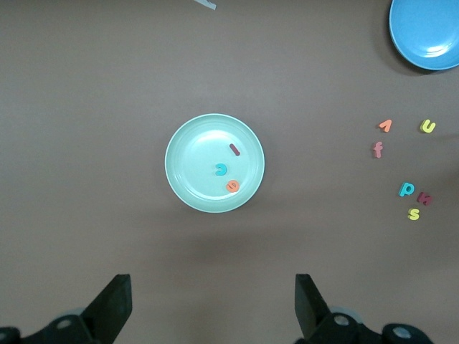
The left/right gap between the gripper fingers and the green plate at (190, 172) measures 0.075 m left.
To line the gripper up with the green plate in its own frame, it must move 0.032 m up.
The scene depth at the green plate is 0.570 m.
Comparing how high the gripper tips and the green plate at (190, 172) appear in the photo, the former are lower.
